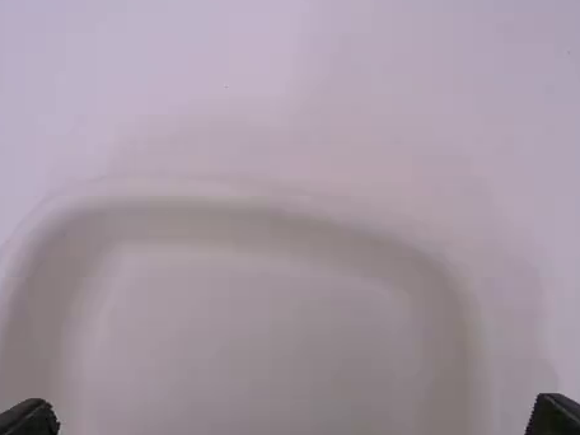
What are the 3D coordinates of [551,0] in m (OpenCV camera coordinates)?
(0.140, -0.116, 0.270)

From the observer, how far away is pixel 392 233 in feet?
0.650

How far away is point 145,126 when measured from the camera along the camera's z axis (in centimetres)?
25.0

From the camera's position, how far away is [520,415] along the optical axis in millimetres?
211

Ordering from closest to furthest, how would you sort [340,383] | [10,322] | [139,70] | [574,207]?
[10,322], [340,383], [574,207], [139,70]

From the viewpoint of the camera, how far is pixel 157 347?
21.7cm

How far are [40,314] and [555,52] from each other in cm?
27.8

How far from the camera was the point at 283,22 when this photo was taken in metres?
0.266

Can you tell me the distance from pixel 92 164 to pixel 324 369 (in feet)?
0.484

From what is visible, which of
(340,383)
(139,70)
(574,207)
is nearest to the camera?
(340,383)

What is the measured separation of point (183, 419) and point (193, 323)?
4.1cm

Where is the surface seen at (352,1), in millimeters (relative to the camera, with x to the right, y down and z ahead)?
(33, -114, 270)

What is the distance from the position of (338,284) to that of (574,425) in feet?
0.483

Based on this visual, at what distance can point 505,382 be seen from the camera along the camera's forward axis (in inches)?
8.47

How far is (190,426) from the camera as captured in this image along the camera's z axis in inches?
8.20

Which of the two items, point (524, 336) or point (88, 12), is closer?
point (524, 336)

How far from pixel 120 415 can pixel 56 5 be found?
0.213 meters

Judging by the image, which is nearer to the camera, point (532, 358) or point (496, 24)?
point (532, 358)

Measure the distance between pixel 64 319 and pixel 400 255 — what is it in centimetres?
14.6

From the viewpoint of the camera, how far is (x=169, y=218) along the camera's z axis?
8.35 inches

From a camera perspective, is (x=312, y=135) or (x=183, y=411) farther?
(x=312, y=135)

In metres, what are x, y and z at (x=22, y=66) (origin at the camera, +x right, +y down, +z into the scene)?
(-0.138, -0.077, 0.259)

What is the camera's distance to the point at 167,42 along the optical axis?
263mm
